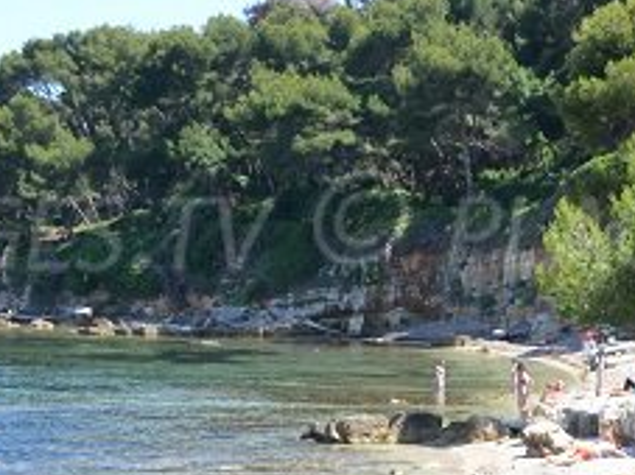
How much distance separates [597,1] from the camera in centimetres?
6809

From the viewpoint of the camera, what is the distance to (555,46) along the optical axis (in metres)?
71.5

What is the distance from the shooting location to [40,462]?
112 feet

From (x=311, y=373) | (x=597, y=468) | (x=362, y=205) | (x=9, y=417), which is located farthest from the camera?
(x=362, y=205)

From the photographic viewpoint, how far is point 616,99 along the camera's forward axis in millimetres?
48768

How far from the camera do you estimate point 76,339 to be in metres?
74.5

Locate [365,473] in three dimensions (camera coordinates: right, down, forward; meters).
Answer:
(0.98, 4.86, 31.12)

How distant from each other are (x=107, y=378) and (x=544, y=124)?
2531 centimetres

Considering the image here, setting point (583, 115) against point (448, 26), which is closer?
point (583, 115)

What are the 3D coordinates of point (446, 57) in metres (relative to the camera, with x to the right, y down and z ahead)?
(5.77, -8.08, 68.08)

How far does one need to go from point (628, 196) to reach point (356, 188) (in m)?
53.8

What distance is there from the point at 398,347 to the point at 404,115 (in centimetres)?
1206

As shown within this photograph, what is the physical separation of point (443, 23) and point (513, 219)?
12.0 meters

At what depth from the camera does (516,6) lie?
7331 cm

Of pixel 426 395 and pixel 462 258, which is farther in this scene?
pixel 462 258

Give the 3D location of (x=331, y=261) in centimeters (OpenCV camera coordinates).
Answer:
(72, 120, 7682)

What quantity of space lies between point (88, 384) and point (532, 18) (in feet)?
103

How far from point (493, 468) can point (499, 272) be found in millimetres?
37025

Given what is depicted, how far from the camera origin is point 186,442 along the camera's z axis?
36.0 meters

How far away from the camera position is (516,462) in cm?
3138

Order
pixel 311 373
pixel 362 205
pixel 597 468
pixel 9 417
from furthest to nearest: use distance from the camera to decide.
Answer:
pixel 362 205
pixel 311 373
pixel 9 417
pixel 597 468

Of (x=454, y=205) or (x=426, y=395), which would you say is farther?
(x=454, y=205)

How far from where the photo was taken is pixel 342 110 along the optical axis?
76.4m
